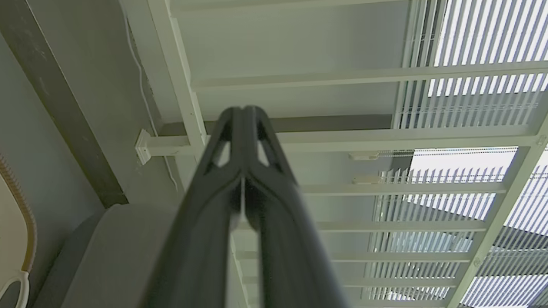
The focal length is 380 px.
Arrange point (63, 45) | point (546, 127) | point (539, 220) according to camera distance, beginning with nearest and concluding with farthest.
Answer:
1. point (63, 45)
2. point (546, 127)
3. point (539, 220)

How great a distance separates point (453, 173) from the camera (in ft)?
3.809

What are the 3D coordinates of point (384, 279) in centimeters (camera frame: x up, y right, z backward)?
(-42.9, 37.9, -142.9)

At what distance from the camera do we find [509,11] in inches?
34.37

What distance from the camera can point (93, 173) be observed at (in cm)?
82.5

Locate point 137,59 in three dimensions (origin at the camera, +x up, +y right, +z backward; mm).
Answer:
(253, -366, -956)

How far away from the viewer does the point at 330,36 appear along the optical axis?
1.023 m

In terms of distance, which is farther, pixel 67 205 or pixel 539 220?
pixel 539 220

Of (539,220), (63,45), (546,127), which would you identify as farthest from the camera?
(539,220)

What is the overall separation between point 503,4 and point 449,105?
0.300 metres

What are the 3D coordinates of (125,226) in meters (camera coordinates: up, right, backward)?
(-0.135, -0.276, -0.697)

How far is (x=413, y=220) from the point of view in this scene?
1289 mm

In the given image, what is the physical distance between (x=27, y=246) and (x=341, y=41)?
875 millimetres

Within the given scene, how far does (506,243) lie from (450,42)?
901 millimetres

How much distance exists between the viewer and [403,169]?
1152 millimetres

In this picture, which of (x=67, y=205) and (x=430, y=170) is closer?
(x=67, y=205)

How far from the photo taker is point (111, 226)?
0.698m

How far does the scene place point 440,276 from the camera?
1439mm

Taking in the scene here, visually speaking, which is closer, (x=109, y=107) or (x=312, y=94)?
(x=109, y=107)

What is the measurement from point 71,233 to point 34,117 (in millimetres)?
240

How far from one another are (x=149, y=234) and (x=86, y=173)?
0.262m

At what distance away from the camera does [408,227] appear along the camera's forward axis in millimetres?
1261
